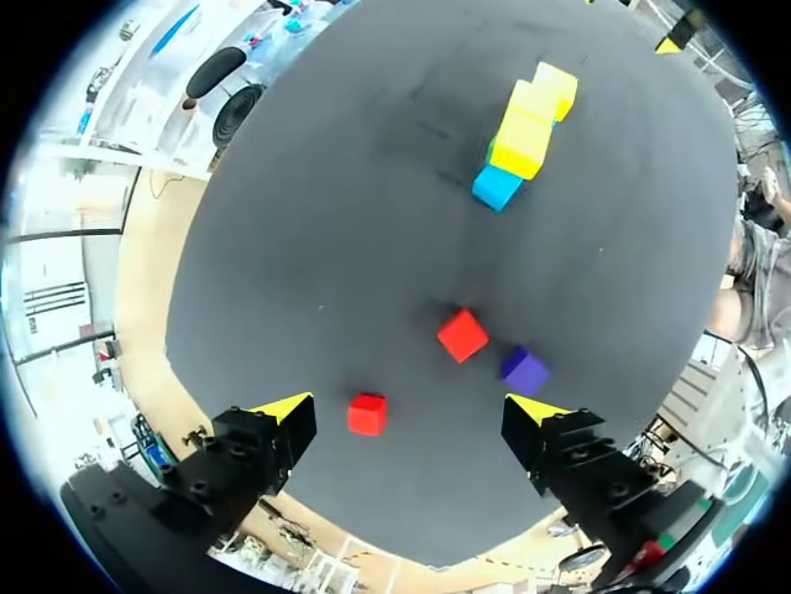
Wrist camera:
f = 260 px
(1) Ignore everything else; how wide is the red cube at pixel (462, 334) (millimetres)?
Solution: 32 millimetres or so.
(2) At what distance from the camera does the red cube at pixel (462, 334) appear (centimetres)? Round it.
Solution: The camera is 20 centimetres from the red cube at pixel (462, 334).
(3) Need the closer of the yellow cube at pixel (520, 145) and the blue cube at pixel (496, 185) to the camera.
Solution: It looks like the yellow cube is nearer.
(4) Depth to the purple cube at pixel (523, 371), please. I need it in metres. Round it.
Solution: Around 0.19 metres.
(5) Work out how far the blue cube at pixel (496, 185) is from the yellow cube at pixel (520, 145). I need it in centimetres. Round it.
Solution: Best guess: 6 centimetres.
